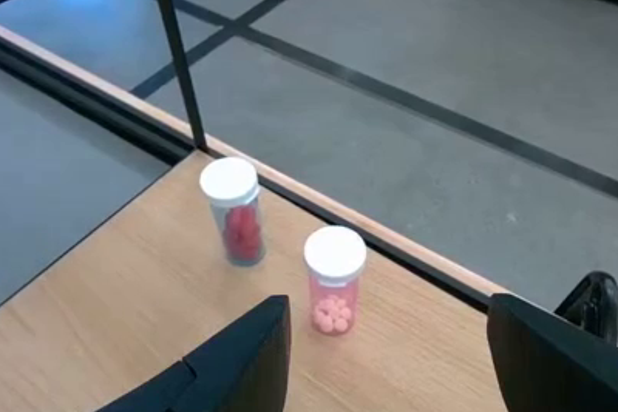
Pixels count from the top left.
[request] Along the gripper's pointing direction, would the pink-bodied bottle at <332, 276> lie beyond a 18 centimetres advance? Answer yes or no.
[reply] no
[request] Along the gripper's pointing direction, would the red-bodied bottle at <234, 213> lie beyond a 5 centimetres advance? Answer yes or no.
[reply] yes
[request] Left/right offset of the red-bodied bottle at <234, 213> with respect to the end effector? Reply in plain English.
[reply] The left-right offset of the red-bodied bottle at <234, 213> with respect to the end effector is 6.7 centimetres left.
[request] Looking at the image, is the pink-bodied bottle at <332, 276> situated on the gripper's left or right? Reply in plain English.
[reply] Horizontally, the pink-bodied bottle at <332, 276> is offset from the gripper to the left.
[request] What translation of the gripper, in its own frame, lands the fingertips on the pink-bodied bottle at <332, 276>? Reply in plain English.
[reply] In the gripper's own frame, the offset from the fingertips to the pink-bodied bottle at <332, 276> is 1.9 centimetres left, 3.1 centimetres down and 9.0 centimetres forward.
